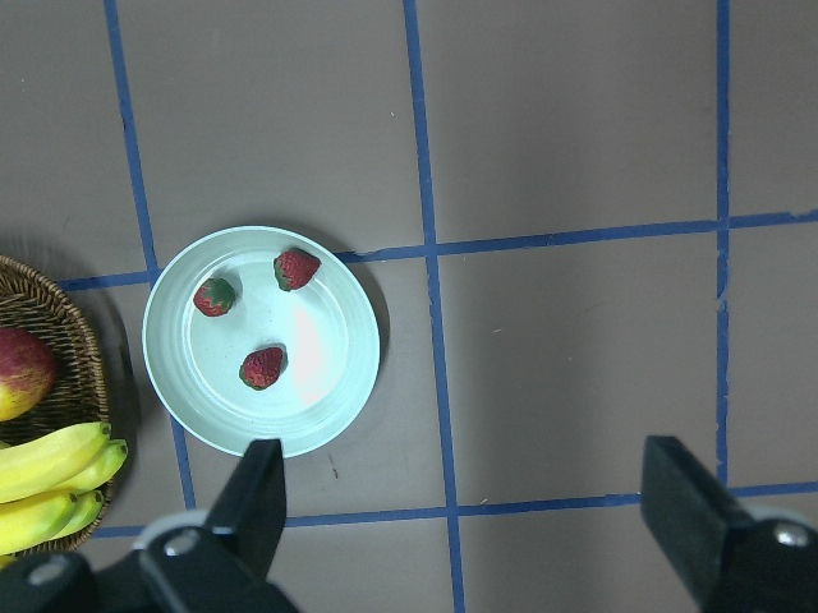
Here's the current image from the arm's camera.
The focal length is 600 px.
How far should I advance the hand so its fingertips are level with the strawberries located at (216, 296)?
31.7 centimetres
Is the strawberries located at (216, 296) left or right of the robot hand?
left
